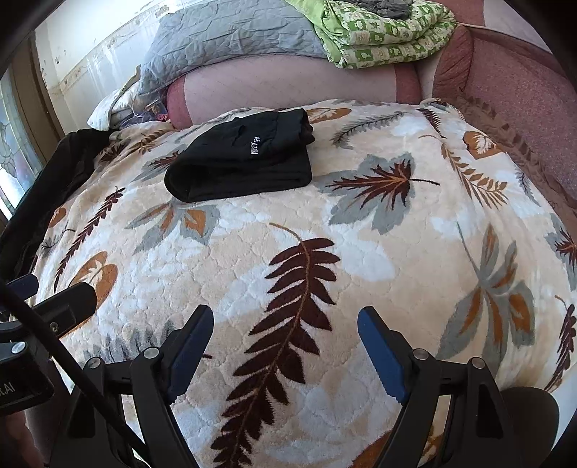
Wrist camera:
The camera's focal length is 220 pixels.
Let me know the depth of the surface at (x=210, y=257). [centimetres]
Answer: The depth is 19.8 cm.
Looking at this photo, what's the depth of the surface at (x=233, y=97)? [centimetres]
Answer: Somewhere near 49.9 cm.
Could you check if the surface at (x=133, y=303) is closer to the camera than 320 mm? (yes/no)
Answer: Yes.
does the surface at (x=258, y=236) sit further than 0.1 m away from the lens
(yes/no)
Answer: Yes.
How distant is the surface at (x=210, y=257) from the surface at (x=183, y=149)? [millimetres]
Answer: Roughly 317 mm in a straight line.
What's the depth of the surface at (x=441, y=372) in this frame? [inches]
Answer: Its depth is about 2.3 in.
